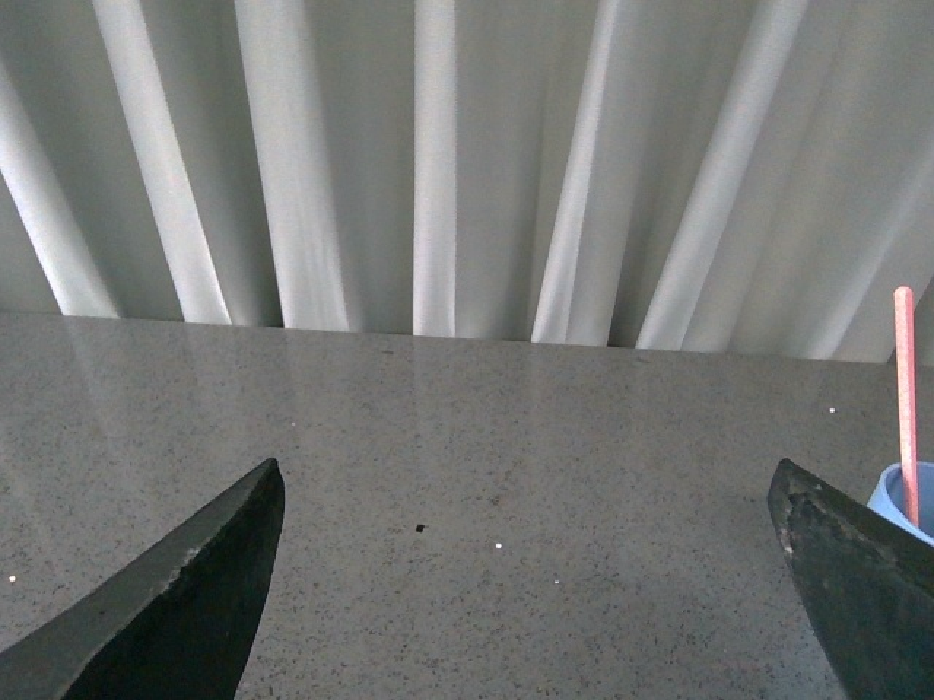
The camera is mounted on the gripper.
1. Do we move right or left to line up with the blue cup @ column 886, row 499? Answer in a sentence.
In this image, the blue cup @ column 886, row 499 sits on the gripper's right.
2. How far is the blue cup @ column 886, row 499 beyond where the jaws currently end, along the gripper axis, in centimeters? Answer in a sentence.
In the pointing direction, the distance still to close between the jaws and the blue cup @ column 886, row 499 is 16.8 cm.
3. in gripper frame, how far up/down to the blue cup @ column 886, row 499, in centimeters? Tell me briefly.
It's 16.6 cm down.
